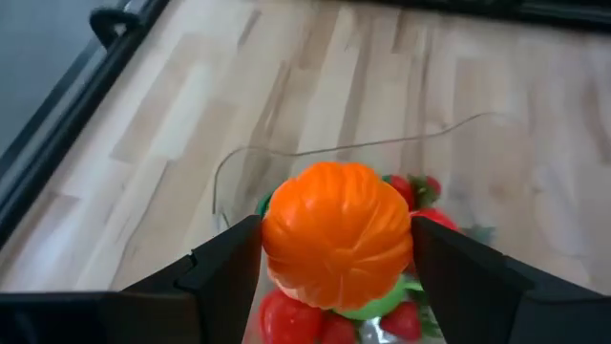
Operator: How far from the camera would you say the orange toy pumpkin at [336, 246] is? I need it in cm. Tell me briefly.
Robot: The orange toy pumpkin at [336, 246] sits about 9.9 cm away.
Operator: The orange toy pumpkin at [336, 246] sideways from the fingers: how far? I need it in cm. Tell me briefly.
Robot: It comes to 0.1 cm left.
